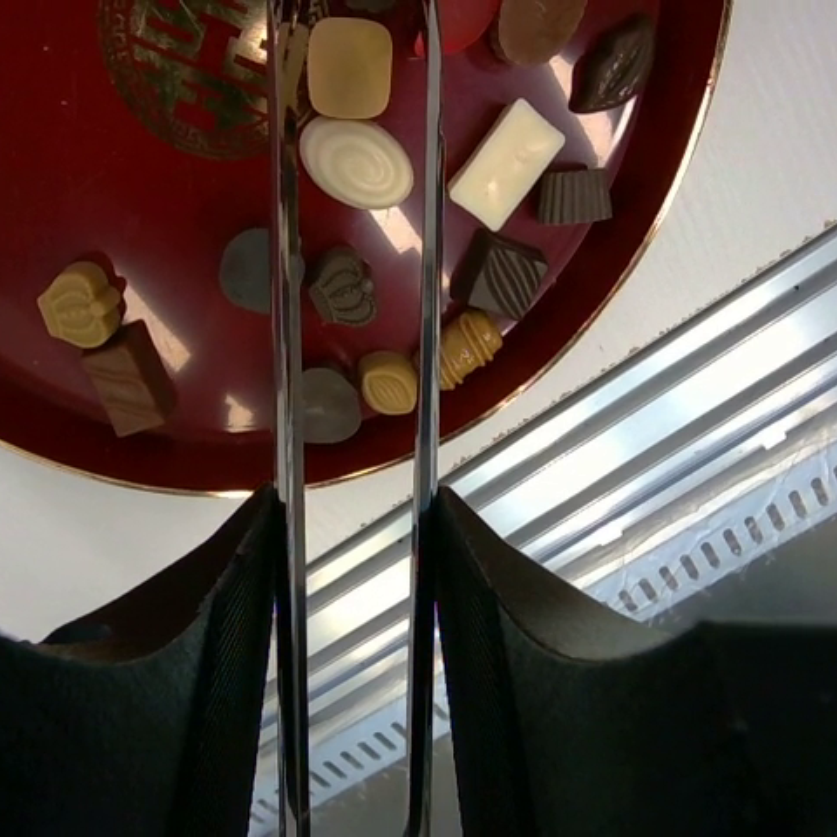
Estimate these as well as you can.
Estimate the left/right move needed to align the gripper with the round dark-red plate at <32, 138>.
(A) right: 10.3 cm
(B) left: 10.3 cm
B
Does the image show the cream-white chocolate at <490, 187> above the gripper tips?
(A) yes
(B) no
A
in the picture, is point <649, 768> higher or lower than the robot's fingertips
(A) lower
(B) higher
A
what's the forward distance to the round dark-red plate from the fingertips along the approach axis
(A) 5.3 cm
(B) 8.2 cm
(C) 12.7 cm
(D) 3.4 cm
C
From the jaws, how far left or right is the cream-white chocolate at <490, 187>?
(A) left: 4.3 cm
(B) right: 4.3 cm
B
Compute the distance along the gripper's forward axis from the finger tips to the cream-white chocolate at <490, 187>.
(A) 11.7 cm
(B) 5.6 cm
A
